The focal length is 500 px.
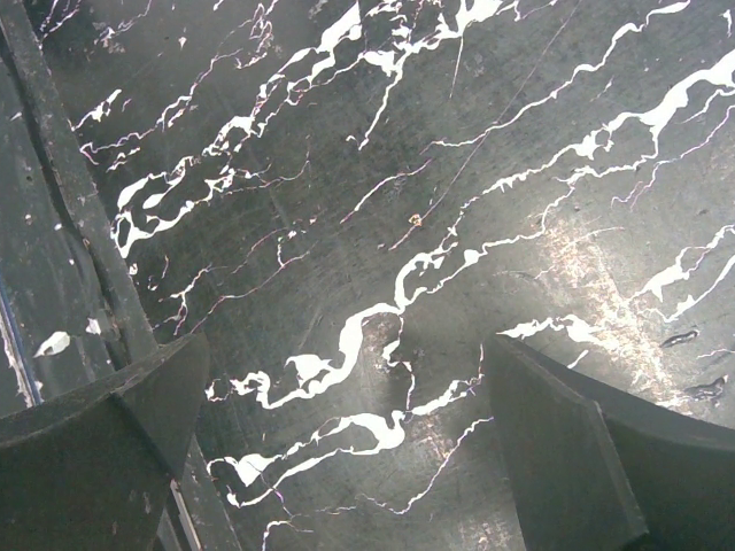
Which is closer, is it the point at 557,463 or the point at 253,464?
the point at 557,463

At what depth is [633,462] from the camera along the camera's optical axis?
0.072m

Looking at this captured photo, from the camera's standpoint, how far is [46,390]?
0.306 meters

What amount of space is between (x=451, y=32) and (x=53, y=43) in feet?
0.906

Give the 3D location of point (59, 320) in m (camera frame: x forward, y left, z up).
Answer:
(0.310, 0.197, -0.029)

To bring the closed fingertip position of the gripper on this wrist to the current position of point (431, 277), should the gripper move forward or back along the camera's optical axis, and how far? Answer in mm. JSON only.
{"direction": "forward", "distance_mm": 88}

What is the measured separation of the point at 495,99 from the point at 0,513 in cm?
23.5

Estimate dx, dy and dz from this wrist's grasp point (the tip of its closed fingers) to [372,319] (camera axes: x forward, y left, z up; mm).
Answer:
(95, -9, -1)

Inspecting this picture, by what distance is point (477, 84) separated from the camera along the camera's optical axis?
24.0cm

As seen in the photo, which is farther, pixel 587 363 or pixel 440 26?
pixel 440 26

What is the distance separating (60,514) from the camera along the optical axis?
7.2 cm

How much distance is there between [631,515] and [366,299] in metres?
0.179

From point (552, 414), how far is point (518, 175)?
15.4 cm

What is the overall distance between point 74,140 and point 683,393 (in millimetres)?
368

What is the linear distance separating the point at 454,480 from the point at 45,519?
18.6 cm

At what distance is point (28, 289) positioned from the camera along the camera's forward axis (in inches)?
12.61

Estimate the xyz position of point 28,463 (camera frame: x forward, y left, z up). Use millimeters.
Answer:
(65, 46, -25)

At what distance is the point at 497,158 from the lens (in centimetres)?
23.4

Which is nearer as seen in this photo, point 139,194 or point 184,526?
point 184,526

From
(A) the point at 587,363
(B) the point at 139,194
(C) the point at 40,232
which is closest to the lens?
(A) the point at 587,363

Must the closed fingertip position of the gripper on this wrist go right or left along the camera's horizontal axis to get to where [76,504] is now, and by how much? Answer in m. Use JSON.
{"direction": "left", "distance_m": 0.039}

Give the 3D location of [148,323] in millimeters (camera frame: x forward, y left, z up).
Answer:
(286, 128, -28)

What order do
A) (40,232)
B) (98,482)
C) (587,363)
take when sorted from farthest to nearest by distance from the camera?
(40,232), (587,363), (98,482)

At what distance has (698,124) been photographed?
0.688 feet

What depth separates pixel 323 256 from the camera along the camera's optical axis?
0.255m

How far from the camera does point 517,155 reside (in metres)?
0.231

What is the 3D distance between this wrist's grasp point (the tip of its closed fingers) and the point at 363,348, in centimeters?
9.6
